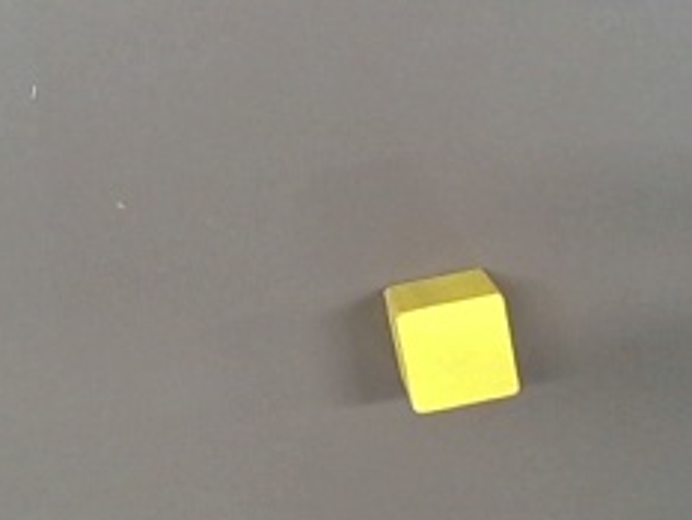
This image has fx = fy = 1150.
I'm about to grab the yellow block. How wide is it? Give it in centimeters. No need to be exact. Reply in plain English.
Around 5 centimeters, I'd say.
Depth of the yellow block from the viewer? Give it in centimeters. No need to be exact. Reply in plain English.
About 52 centimeters.
